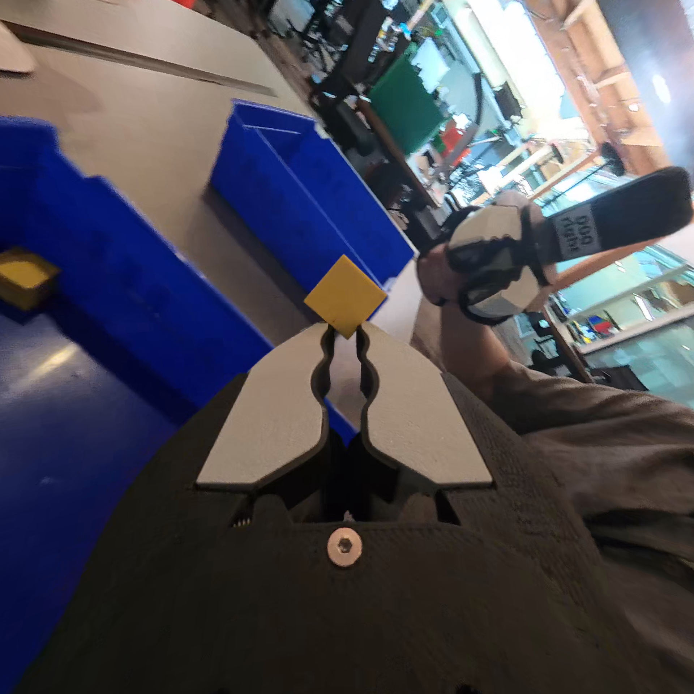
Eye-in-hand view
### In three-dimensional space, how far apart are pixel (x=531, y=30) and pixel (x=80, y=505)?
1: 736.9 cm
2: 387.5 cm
1

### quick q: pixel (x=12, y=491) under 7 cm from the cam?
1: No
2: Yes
1

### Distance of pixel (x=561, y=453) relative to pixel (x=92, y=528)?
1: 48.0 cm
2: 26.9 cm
1

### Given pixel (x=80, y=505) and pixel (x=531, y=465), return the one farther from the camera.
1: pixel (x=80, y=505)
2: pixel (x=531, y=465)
1

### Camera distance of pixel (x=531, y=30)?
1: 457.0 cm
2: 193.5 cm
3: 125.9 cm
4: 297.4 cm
1

